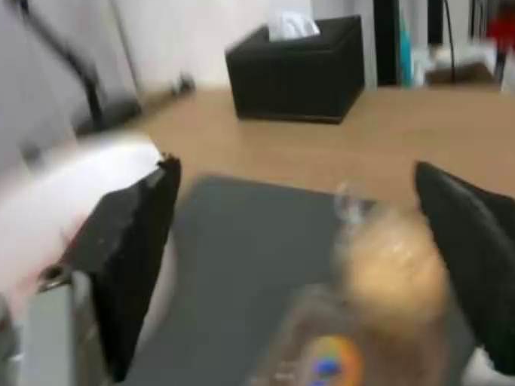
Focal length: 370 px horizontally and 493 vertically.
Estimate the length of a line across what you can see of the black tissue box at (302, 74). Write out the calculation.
Actual span ≈ 22.1 cm
Edges: (230, 83), (363, 67)
Apparent span = √((363 - 230)² + (83 - 67)²) = 134 px
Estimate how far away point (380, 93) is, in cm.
60.7
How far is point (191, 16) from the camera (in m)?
0.793
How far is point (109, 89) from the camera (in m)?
0.965
